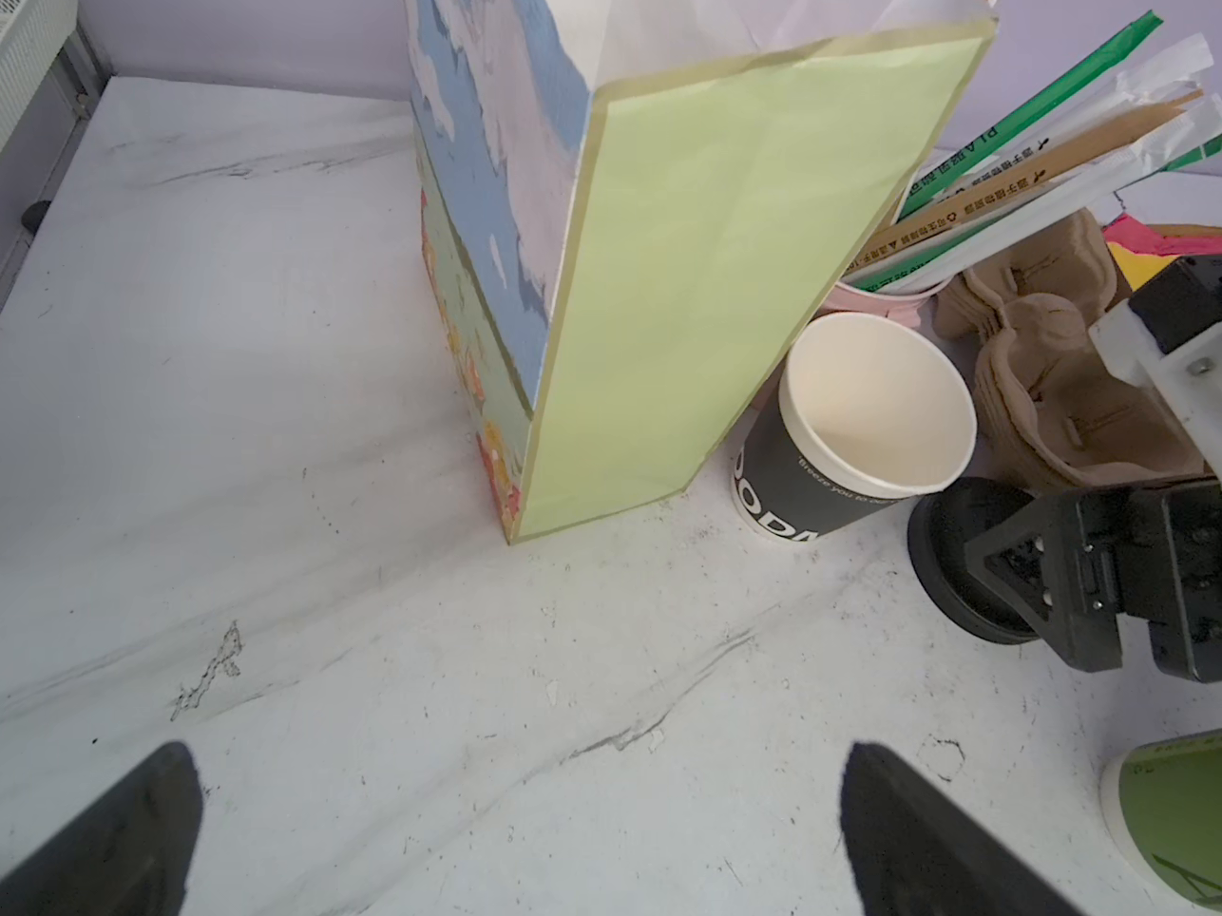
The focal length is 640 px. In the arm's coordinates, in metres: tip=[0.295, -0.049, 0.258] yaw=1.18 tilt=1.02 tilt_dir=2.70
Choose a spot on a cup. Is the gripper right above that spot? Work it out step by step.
Cup: at (865, 436)
Spot straight below the gripper: (482, 824)
Gap right in the image: about 0.196 m
Gap up in the image: about 0.161 m
Image right, in the arm's axes = (cos(yaw), sin(yaw)) = (cos(1.18), sin(1.18)) = (0.381, 0.925)
Image up, in the arm's axes = (-sin(yaw), cos(yaw)) = (-0.925, 0.381)
Move = gap right * image right + gap up * image up = 0.196 * (0.381, 0.925) + 0.161 * (-0.925, 0.381) = (-0.074, 0.243) m
Goal = tip + move = (0.295, -0.049) + (-0.074, 0.243) = (0.221, 0.194) m
Length of the move = sqrt((-0.074)^2 + 0.243^2) = 0.254 m
Lined up (within 0.02 m)? 0.254 >= 0.02, so no
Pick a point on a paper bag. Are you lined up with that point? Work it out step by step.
Paper bag: at (700, 36)
Spot straight below the gripper: (482, 824)
Gap right in the image: about 0.079 m
Gap up in the image: about 0.257 m
Image right, in the arm's axes = (cos(yaw), sin(yaw)) = (cos(1.18), sin(1.18)) = (0.381, 0.925)
Image up, in the arm's axes = (-sin(yaw), cos(yaw)) = (-0.925, 0.381)
Move = gap right * image right + gap up * image up = 0.079 * (0.381, 0.925) + 0.257 * (-0.925, 0.381) = (-0.208, 0.171) m
Goal = tip + move = (0.295, -0.049) + (-0.208, 0.171) = (0.087, 0.122) m
Length of the move = sqrt((-0.208)^2 + 0.171^2) = 0.269 m
Lined up (within 0.02 m)? 0.269 >= 0.02, so no
